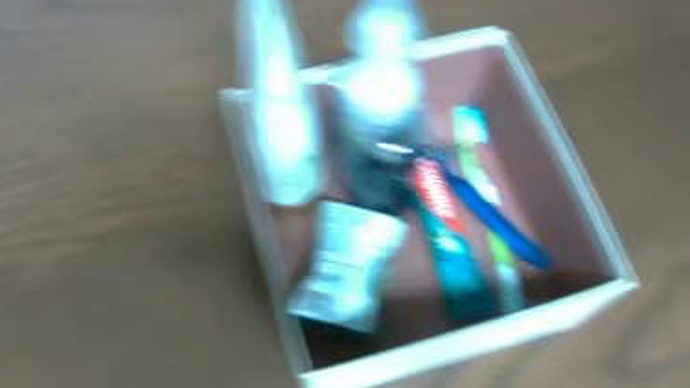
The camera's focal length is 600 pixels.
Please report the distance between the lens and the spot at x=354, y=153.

15.3 in

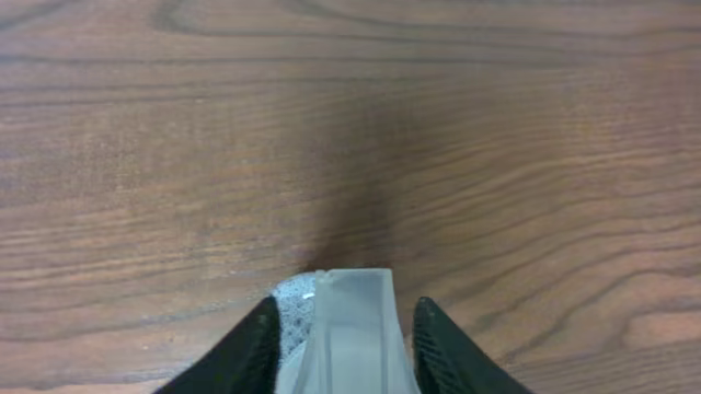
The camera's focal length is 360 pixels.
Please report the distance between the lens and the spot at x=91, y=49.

9.7 in

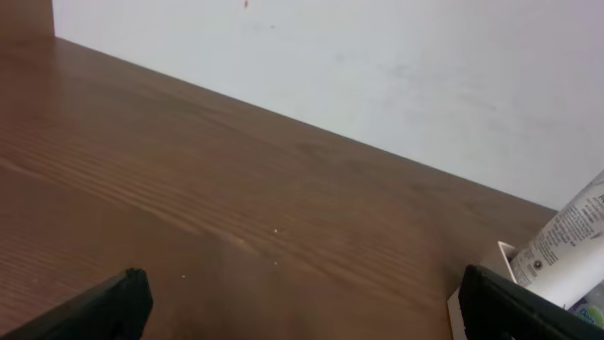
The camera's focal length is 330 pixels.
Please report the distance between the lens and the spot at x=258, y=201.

15.6 in

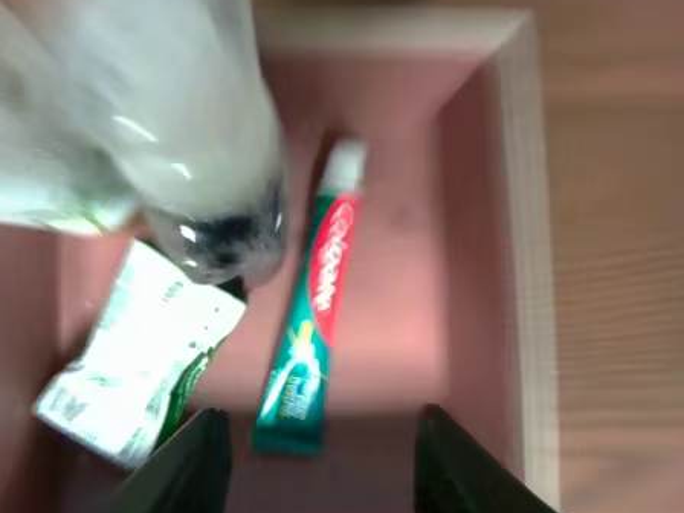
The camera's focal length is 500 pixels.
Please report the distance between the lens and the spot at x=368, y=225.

9.8 in

